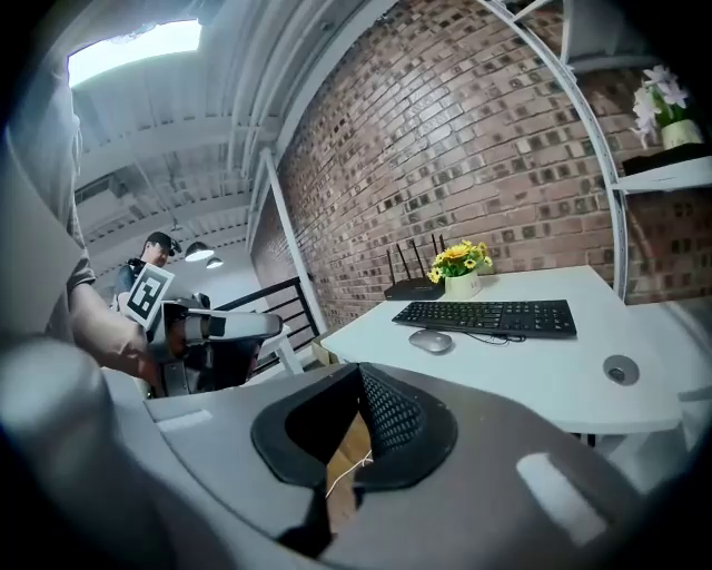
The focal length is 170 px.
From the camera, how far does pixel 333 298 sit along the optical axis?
1.692 m

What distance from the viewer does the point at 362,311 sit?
4.515 ft

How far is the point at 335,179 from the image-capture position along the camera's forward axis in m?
1.102

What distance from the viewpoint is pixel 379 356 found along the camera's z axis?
37.3cm

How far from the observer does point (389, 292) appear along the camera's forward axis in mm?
714

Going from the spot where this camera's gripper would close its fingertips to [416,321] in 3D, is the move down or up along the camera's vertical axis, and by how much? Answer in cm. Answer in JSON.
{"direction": "down", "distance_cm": 5.8}

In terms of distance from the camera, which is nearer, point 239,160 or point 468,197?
point 468,197

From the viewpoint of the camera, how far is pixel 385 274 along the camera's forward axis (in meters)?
1.052

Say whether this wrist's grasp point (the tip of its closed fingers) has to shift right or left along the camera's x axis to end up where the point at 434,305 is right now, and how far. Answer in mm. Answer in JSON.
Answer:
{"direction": "right", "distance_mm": 233}

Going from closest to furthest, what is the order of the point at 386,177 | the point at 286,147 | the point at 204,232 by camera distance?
1. the point at 386,177
2. the point at 286,147
3. the point at 204,232

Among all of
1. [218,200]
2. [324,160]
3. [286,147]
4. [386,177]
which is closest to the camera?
[386,177]

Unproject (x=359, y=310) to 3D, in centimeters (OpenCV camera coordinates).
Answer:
(1.8, 25.5, 139.4)

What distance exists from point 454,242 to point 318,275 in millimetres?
1392

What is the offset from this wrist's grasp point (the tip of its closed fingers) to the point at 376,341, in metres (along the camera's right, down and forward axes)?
(0.059, 0.117, 0.339)

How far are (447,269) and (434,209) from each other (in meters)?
0.343

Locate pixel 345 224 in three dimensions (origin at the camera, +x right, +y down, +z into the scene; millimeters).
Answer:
(-90, -404, 1182)

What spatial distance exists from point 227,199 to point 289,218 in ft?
6.736

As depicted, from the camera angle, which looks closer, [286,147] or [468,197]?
[468,197]

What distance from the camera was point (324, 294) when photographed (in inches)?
71.55

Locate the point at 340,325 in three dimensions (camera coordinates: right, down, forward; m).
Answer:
(-0.182, 0.496, 1.768)

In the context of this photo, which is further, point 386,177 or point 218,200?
point 218,200

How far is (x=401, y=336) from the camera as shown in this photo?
16.76 inches

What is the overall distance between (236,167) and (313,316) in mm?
2283

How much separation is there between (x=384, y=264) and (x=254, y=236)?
409.2cm

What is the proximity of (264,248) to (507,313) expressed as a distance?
13.003 feet

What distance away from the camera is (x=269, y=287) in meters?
1.628

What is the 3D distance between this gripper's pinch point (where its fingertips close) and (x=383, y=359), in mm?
292
